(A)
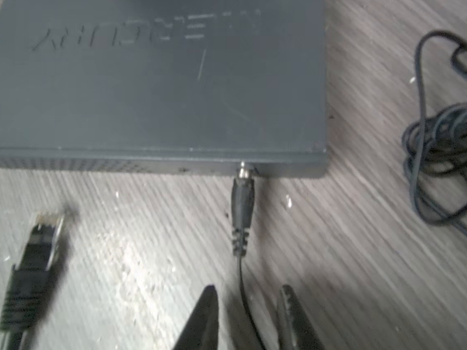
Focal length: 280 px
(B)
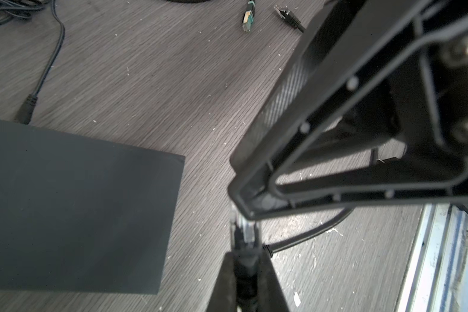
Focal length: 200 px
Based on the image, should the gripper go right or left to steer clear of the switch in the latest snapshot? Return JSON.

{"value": "right"}

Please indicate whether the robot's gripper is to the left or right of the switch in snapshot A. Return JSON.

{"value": "right"}

